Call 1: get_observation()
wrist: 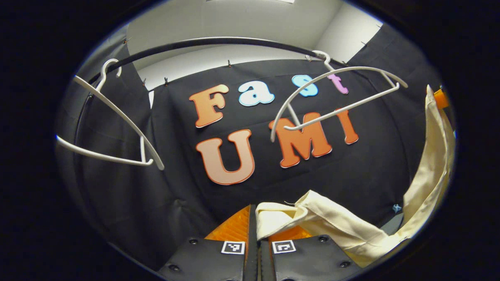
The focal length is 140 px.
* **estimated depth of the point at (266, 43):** 21 cm.
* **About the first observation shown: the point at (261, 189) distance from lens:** 70 cm.
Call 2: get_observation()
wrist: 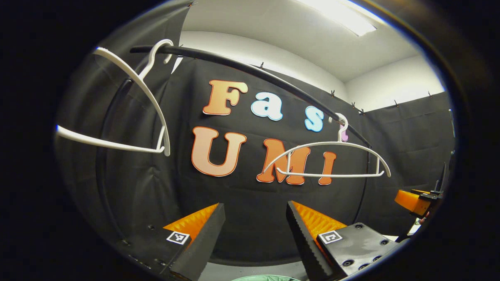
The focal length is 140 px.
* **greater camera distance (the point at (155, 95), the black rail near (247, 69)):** The point at (155, 95).
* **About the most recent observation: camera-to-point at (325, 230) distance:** 7 cm.
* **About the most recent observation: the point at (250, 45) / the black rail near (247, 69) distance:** 187 cm.
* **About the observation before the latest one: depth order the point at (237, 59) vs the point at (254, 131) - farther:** The point at (237, 59).
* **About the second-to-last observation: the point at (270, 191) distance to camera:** 69 cm.
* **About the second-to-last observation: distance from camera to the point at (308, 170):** 69 cm.
